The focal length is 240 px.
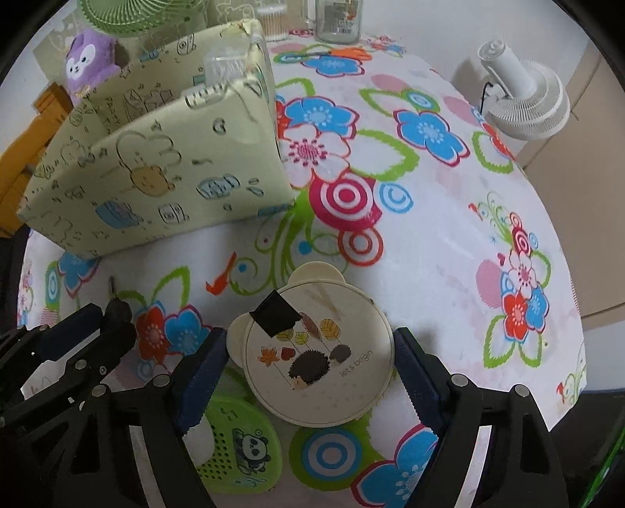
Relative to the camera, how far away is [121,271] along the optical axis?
0.494 ft

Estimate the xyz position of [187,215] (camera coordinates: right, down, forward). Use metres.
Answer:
(-0.076, -0.032, 0.133)

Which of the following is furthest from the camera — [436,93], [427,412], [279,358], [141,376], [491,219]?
[436,93]

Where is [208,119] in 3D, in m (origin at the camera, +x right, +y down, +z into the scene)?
(-0.040, -0.058, 0.075)

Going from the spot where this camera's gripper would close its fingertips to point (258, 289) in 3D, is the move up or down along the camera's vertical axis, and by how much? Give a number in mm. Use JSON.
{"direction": "up", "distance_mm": 23}

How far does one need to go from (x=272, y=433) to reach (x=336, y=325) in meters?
0.07

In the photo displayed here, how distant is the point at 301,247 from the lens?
15.4cm

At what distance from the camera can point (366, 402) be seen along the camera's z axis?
98 mm

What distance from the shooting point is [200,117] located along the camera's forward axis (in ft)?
0.24

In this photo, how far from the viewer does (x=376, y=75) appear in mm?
228

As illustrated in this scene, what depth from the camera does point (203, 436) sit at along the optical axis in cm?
9.8

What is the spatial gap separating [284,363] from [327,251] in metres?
0.08

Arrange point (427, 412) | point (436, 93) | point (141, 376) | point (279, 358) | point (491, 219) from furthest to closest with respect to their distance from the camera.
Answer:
point (436, 93) > point (491, 219) > point (141, 376) > point (279, 358) > point (427, 412)

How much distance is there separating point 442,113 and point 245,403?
0.33m

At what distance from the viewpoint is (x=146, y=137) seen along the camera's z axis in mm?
72

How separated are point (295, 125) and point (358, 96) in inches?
3.40

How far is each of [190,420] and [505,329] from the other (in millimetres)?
200

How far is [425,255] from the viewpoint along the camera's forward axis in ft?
0.49

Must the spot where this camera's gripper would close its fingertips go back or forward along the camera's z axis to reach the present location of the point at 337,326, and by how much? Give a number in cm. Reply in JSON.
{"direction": "back", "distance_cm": 2.0}

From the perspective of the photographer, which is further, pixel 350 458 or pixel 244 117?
pixel 350 458

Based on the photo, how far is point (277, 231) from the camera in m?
0.16

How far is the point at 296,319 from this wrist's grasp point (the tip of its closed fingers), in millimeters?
24

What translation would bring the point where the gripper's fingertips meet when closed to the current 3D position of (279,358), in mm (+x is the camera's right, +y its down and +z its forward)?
(-16, 6, -24)

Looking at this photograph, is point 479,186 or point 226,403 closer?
point 226,403

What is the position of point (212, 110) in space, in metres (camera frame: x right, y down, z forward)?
(-0.037, -0.060, 0.072)

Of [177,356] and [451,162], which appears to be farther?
[451,162]

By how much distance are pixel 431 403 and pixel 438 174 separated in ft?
0.58
